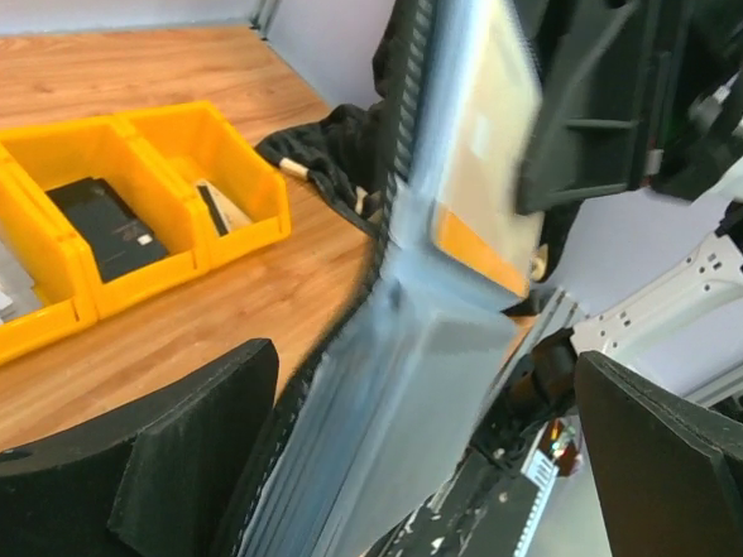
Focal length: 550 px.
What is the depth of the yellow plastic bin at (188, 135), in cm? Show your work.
Physical span ~ 18.5 cm
Edges: (176, 106), (263, 247)
Apparent span = sqrt((263 - 176)**2 + (247 - 106)**2) = 166 px
Distance from the camera = focal length * physical span / apparent span = 550 * 18.5 / 166 = 61.3 cm
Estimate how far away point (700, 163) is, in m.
0.30
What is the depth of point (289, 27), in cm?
98.4
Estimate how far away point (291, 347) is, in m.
0.59
